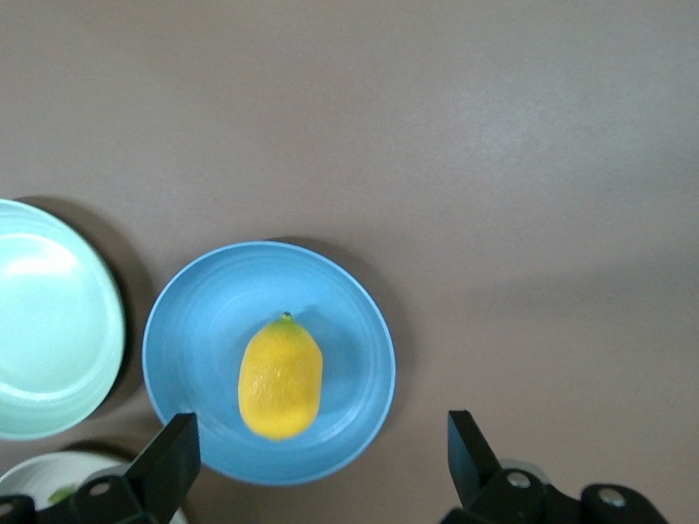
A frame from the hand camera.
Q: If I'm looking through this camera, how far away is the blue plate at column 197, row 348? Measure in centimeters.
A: 33.9 cm
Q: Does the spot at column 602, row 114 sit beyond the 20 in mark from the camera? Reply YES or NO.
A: NO
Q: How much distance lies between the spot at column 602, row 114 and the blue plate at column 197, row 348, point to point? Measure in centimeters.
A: 35.4 cm
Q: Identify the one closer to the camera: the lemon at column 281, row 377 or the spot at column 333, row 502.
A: The lemon at column 281, row 377
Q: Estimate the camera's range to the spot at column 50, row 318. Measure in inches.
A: 13.5 in
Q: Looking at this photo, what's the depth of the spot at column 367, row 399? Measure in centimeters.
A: 33.2 cm
